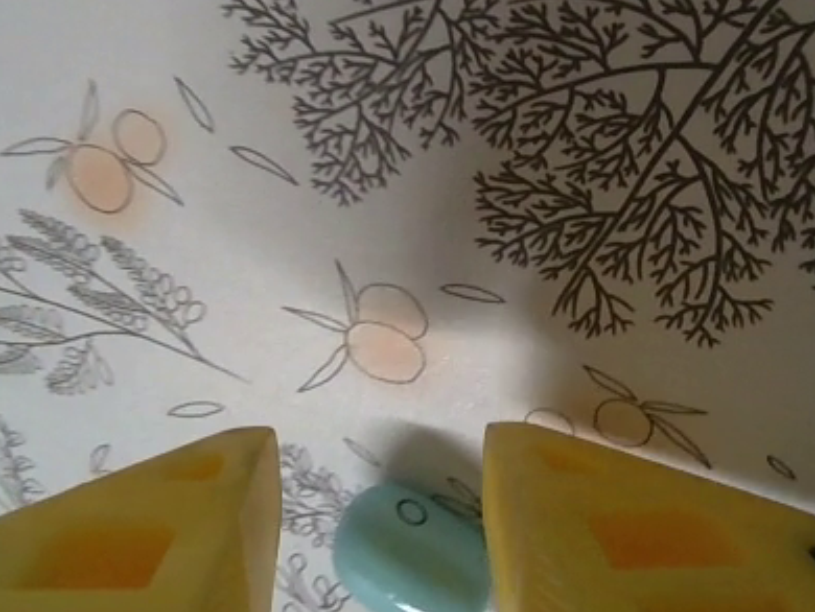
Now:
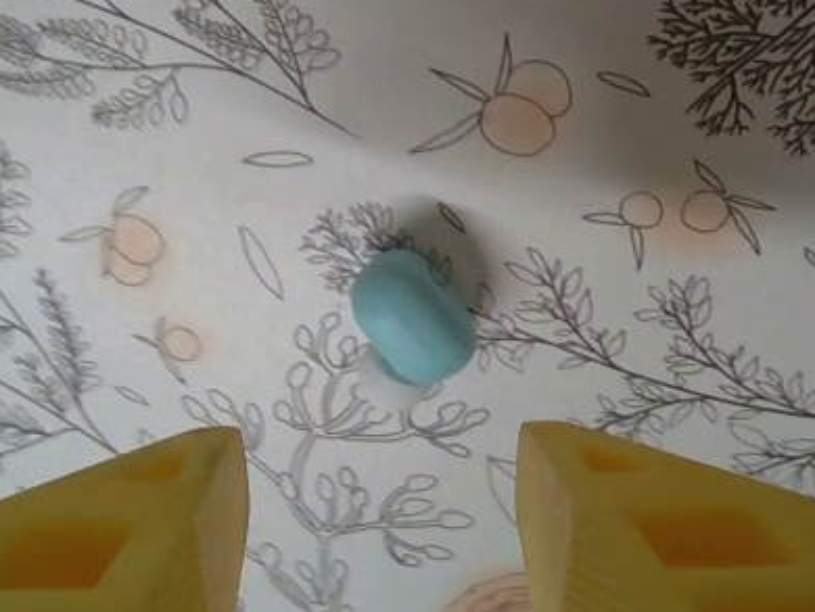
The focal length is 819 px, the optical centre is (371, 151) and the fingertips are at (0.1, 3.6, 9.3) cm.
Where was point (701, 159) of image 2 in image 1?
[592, 365]
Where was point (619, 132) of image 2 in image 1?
[489, 346]
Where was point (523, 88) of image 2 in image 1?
[375, 314]
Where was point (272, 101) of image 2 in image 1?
[169, 356]
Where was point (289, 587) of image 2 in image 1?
out of view
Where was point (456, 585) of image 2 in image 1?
out of view
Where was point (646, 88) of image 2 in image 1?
[498, 295]
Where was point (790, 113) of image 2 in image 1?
[676, 298]
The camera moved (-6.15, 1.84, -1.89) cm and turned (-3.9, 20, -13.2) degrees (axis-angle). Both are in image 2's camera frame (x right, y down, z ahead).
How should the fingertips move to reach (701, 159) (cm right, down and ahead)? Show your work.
Match in image 1: (592, 365)
Lens distortion: small
Without the rotation = (592, 365) rotated by (3.9, -20, 13.2) degrees = (256, 313)
Shift in x = 256 − 701 = -445 px
Pixels from centre = 256 − 371 = -115 px
Depth = (focal length × move right − pixels from centre × move ahead) / shift = (819 × (-6.15) − (-115) × (-1.89)) / (-445) = (-5036.85 − 217.35) / (-445) = -5254.2 / (-445) = 11.8 cm
Right of the camera = (x − centre x) × depth / focal length = (701 − 371) × 11.8 / 819 = 4.8 cm
Down from the camera = (y − centre y) × depth / focal length = (159 − 151) × 11.8 / 819 = 0.1 cm
Offset = (right, down, depth) − fingertips = (4.8, 0.1, 11.8) − (0.1, 3.6, 9.3) = (4.7, -3.5, 2.5) cm
Between the fingers? no
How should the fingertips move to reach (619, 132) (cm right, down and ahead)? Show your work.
Match in image 1: (489, 346)
Lens distortion: small
Without the rotation = (489, 346) rotated by (3.9, -20, 13.2) degrees = (161, 280)
Shift in x = 161 − 619 = -458 px
Pixels from centre = 161 − 371 = -210 px
Depth = (focal length × move right − pixels from centre × move ahead) / shift = (819 × (-6.15) − (-210) × (-1.89)) / (-458) = (-5036.85 − 396.9) / (-458) = -5433.75 / (-458) = 11.9 cm
Right of the camera = (x − centre x) × depth / focal length = (619 − 371) × 11.9 / 819 = 3.6 cm
Down from the camera = (y − centre y) × depth / focal length = (132 − 151) × 11.9 / 819 = -0.3 cm
Offset = (right, down, depth) − fingertips = (3.6, -0.3, 11.9) − (0.1, 3.6, 9.3) = (3.5, -3.9, 2.6) cm
Between the fingers? no
